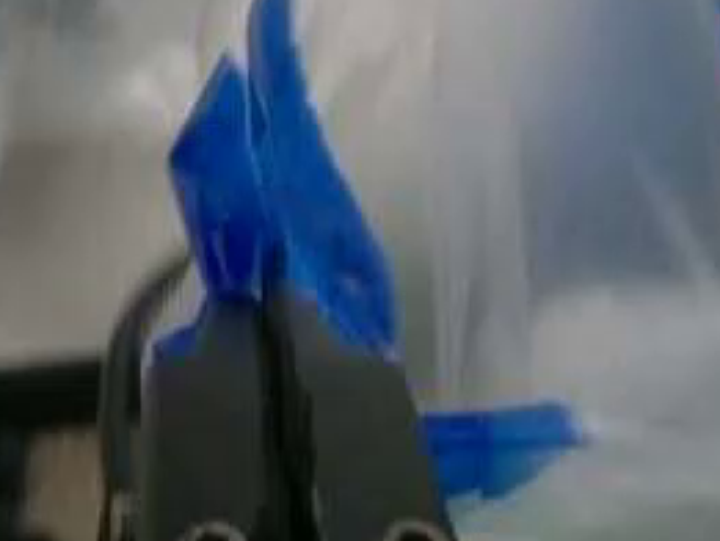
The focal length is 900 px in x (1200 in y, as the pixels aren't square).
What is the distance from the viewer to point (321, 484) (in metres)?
0.097

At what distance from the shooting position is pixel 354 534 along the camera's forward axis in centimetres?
9.2

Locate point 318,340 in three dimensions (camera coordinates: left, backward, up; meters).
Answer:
(0.006, -0.120, -0.007)

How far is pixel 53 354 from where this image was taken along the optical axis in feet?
1.934

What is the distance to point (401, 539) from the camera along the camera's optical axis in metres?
0.088

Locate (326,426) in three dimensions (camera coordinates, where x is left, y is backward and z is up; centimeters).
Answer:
(0.4, -10.6, -1.4)

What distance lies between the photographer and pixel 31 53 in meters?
0.438

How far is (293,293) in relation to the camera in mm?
130

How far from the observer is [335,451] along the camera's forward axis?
0.102 meters

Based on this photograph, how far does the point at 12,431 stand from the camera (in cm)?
58.1

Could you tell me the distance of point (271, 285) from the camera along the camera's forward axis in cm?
13.2
